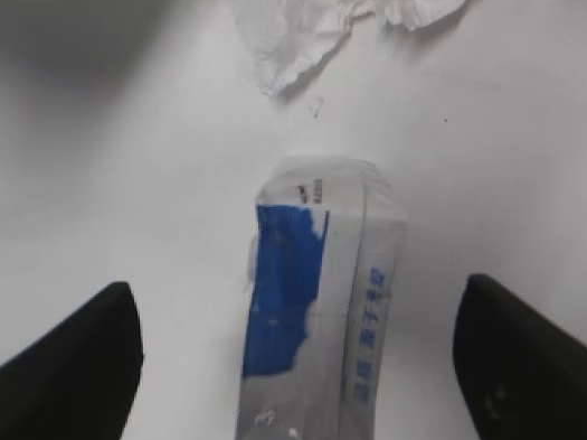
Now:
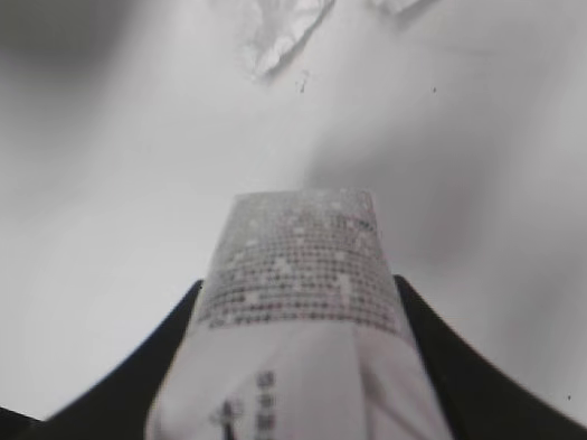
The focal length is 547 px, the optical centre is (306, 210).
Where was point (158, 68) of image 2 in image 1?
[178, 87]
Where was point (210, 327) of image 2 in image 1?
moved
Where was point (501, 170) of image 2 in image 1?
[509, 204]
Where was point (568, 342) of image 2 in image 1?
out of view
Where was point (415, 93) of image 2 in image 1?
[425, 122]
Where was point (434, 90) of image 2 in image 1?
[443, 120]
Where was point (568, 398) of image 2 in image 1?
out of view
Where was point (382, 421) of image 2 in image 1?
moved
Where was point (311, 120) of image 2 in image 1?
[323, 145]
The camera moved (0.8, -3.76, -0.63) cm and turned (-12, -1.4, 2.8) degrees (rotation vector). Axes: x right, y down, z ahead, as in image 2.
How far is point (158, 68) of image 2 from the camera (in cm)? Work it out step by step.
Same point in image 1: (178, 87)
Lens distortion: small
With the camera's turn undone = (178, 87) rotated by (12, 1.4, -2.8) degrees = (174, -33)
Parallax in y = -33 − 68 = -101 px
Pixels from centre = -33 − 210 = -243 px
Depth = (focal length × move down − pixels from centre × move ahead) / parallax = (547 × (-3.76) − (-243) × (-0.63)) / (-101) = (-2056.72 − 153.09) / (-101) = -2209.81 / (-101) = 21.9 cm
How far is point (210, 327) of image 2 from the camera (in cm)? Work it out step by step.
Same point in image 1: it moved, so can't triangulate
Depth by eye ≈ 8.0 cm
